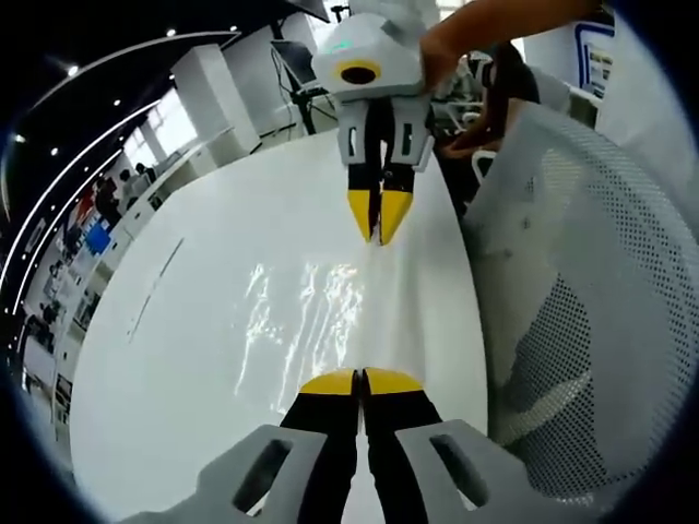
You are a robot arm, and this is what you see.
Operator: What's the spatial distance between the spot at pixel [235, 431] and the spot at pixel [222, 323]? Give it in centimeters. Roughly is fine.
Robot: 14cm.
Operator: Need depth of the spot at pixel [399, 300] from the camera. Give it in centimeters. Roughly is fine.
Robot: 22cm.
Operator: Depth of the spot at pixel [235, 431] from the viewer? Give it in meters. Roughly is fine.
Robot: 0.16m.
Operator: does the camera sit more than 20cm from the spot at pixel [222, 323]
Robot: Yes.
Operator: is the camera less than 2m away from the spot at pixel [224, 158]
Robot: No.
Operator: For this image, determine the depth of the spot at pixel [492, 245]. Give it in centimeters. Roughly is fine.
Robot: 20cm.
